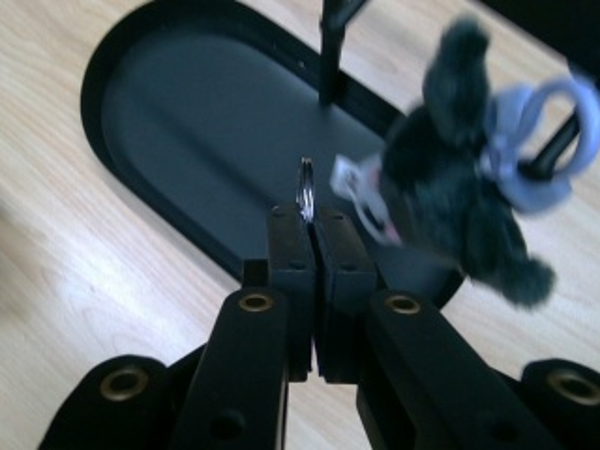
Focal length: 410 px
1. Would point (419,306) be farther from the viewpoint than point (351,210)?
No
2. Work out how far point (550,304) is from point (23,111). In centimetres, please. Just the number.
41.3
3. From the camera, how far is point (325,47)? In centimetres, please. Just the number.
23.0
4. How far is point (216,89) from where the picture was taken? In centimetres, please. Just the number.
30.4
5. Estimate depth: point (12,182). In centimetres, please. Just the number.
30.1
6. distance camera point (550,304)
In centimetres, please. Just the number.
28.3
